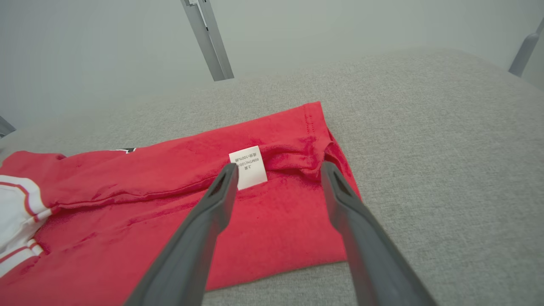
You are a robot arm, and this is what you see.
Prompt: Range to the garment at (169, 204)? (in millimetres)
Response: About 185 mm.

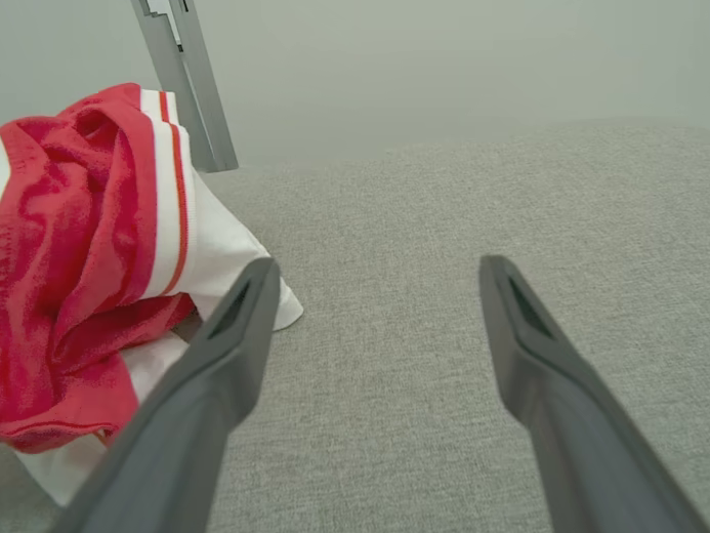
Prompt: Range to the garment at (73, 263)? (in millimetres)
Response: About 199 mm.

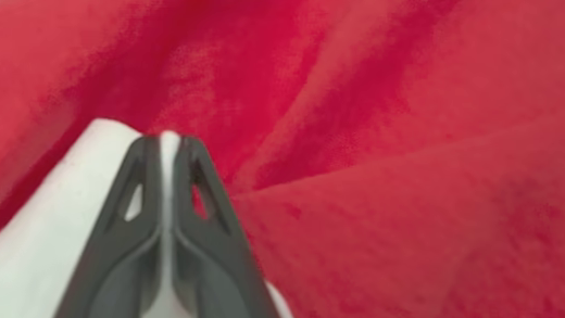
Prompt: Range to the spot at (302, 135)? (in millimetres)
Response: About 124 mm.

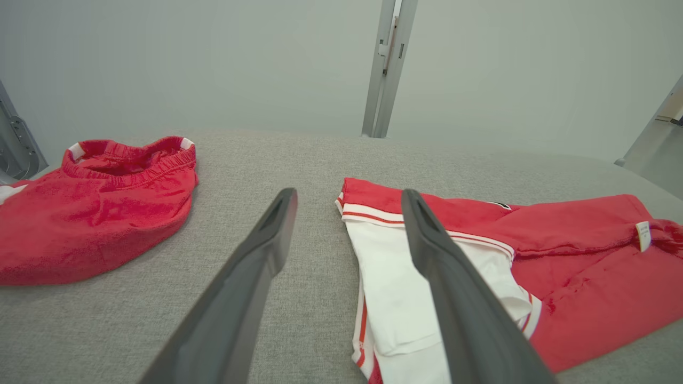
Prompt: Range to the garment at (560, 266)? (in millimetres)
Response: About 250 mm.

